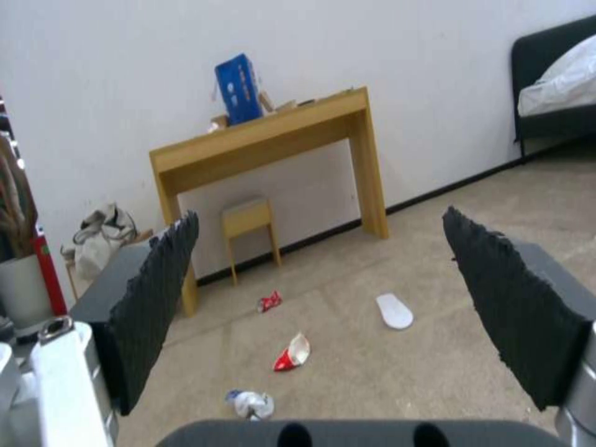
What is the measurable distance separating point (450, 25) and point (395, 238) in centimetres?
151.6

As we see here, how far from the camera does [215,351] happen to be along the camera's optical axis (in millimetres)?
1421

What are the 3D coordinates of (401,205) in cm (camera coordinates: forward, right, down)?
(256.5, 88.4, -12.1)

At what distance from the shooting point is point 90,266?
5.331 ft

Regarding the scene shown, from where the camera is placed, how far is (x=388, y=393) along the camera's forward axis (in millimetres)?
913

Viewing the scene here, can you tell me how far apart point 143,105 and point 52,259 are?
1.078 metres

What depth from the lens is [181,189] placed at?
82.79 inches

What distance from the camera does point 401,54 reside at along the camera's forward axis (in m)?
2.434

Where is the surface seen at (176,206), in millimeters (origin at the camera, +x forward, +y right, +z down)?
(2063, -831, -94)

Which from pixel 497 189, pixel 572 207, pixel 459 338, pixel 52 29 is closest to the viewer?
pixel 459 338

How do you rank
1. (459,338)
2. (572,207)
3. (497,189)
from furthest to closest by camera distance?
(497,189), (572,207), (459,338)

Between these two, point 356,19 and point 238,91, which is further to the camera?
point 356,19

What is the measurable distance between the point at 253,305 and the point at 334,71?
148.6 centimetres

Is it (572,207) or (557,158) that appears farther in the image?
(557,158)

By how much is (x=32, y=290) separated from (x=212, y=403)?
1989mm

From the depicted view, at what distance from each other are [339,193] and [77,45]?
200.5 centimetres

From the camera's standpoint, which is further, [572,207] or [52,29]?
[52,29]

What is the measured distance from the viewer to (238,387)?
3.758ft

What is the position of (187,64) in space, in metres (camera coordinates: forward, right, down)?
(2.151, -0.793, -0.862)

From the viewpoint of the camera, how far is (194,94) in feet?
7.161

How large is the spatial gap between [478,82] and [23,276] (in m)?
3.772

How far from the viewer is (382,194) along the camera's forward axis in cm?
204.4

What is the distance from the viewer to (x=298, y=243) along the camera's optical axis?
2432 mm
